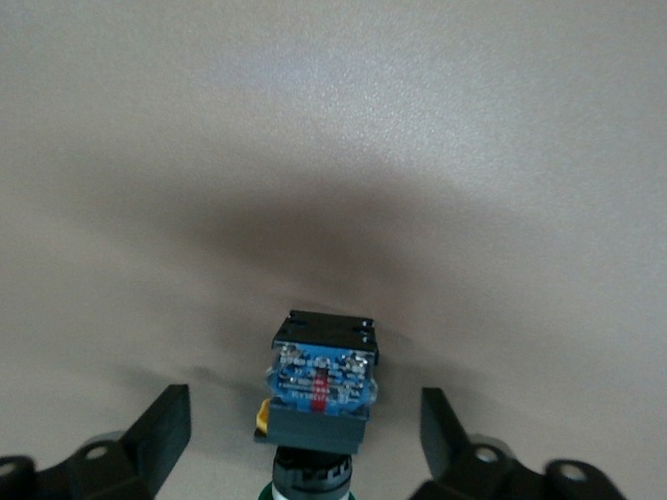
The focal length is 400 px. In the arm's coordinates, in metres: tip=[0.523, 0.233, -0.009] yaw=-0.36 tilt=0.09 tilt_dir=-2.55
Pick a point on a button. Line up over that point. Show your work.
Button: pixel (318, 391)
Going straight down, the gripper lands at: (309, 398)
Error right in the picture ≈ 0.008 m
Error up in the picture ≈ 0.022 m
Picture right, in the arm's axes = (cos(yaw), sin(yaw)) = (cos(-0.36), sin(-0.36)) = (0.936, -0.352)
Picture up, in the arm's axes = (-sin(yaw), cos(yaw)) = (0.352, 0.936)
Move = error right × picture right + error up × picture up = 0.008 × (0.936, -0.352) + 0.022 × (0.352, 0.936) = (0.015, 0.018) m
Target = tip + move = (0.523, 0.233) + (0.015, 0.018) = (0.538, 0.251) m
Distance to move = √(0.015² + 0.018²) = 0.023 m
Lined up before the move (within 0.02 m)? 0.023 ≥ 0.02, so no
